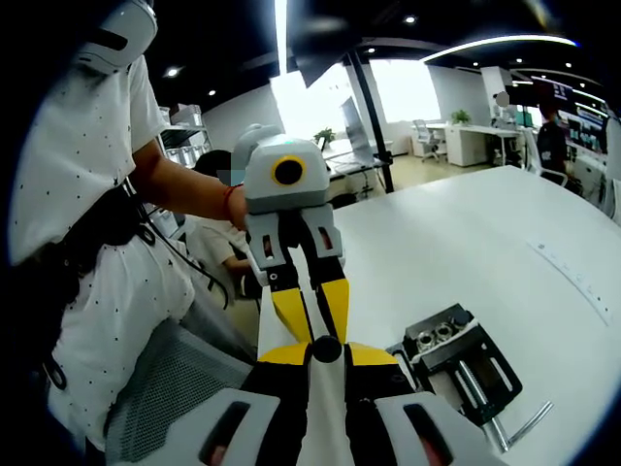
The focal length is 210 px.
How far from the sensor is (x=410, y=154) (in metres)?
4.022

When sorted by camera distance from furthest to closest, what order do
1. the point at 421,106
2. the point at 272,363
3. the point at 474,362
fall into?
1. the point at 421,106
2. the point at 474,362
3. the point at 272,363

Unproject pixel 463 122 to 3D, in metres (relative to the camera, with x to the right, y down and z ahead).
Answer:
(2.531, -2.166, 2.508)

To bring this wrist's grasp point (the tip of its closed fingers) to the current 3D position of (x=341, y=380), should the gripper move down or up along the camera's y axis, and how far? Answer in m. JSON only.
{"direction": "down", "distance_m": 0.107}

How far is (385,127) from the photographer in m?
3.714

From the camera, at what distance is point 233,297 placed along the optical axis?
96.6 cm

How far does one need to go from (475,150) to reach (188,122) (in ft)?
14.601

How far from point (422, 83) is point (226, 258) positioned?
505.4 centimetres

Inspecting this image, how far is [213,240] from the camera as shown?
0.828 metres

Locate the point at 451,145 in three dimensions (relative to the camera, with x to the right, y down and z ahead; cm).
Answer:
(227.7, -173.3, 273.5)

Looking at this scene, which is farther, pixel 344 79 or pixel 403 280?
pixel 344 79

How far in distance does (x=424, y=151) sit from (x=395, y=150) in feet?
2.420

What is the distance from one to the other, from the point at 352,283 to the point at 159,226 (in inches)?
67.54

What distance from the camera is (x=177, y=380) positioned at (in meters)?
0.165

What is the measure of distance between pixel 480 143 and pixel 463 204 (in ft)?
11.714

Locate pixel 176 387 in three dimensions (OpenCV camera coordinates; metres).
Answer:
(-0.175, 0.173, 0.157)

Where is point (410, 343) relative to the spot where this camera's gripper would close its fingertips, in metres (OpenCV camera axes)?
(0.100, 0.051, 0.075)

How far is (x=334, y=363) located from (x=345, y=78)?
4470 mm

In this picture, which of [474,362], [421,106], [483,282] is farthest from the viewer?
[421,106]

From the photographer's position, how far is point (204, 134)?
242.8cm

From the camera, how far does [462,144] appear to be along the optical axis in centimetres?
249.8

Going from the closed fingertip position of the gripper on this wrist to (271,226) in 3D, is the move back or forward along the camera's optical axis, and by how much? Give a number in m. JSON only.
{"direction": "forward", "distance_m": 0.058}

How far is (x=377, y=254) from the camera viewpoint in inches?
16.17

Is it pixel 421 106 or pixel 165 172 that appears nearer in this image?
pixel 165 172

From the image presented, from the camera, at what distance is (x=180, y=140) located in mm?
2136

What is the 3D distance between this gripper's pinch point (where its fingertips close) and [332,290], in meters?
0.039

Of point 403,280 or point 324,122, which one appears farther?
point 324,122
